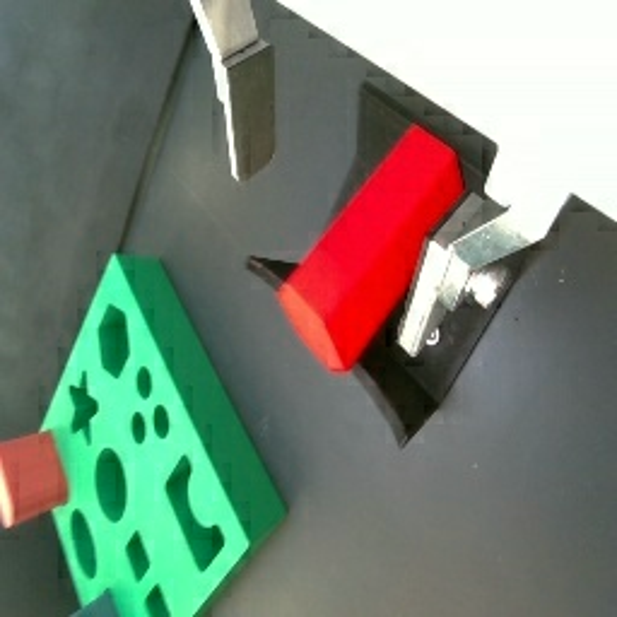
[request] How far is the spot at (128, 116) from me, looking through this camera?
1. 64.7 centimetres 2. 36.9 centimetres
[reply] 2
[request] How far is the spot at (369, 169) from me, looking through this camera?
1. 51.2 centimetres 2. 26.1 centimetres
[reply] 2
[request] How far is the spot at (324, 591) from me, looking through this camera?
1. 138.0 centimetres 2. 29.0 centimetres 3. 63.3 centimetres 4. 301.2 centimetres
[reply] 2
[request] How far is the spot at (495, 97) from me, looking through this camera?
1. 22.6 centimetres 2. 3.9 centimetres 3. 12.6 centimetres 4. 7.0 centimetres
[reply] 4
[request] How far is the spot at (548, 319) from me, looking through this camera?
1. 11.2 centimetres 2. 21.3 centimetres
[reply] 2
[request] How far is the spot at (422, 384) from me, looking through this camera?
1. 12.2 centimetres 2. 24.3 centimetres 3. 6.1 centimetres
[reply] 2
